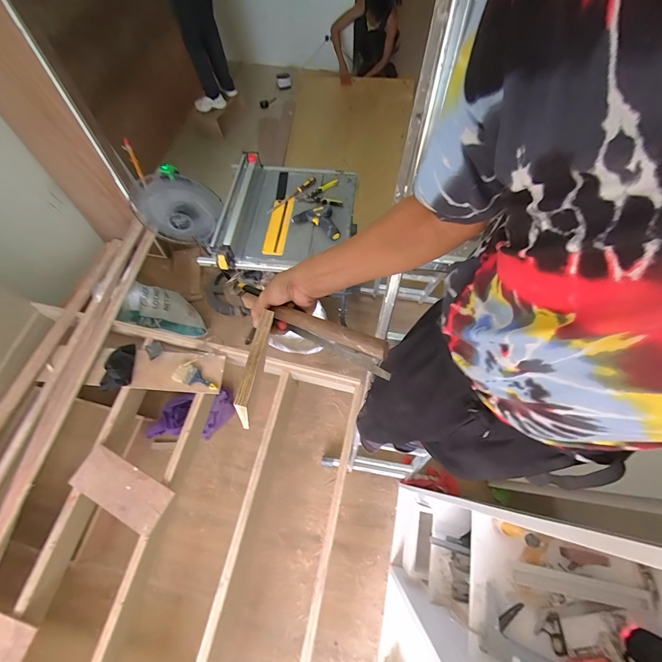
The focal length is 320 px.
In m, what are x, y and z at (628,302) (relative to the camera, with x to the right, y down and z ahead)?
(0.189, -0.018, 0.201)

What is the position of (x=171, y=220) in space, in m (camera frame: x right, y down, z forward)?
(-0.691, -0.481, 1.381)

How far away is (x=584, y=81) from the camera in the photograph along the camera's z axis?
0.521 feet

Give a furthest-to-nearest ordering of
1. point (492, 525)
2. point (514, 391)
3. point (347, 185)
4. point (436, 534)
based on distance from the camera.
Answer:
point (347, 185) → point (436, 534) → point (492, 525) → point (514, 391)

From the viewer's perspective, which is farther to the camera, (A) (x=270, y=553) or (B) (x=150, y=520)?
(A) (x=270, y=553)

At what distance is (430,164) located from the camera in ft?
1.07

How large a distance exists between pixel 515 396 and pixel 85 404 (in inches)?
80.89

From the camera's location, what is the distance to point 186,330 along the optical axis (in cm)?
196.7

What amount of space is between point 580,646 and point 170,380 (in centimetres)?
170.8

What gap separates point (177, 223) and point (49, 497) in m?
1.47

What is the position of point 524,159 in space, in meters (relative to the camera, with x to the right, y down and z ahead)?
(0.123, -0.109, 0.202)

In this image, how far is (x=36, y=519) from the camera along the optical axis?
150.1 centimetres

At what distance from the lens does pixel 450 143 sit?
0.918 feet

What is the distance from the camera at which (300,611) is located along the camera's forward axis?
4.933ft

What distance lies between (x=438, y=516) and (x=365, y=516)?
0.52 m

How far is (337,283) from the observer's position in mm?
463

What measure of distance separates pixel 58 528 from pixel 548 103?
1.90m

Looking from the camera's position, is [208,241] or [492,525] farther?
[208,241]

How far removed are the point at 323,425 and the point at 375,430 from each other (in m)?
1.19

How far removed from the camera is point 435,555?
49.59 inches

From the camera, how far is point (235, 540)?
4.353 ft

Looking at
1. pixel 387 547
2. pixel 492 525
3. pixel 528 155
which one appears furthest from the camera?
pixel 387 547

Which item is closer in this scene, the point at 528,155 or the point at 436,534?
the point at 528,155
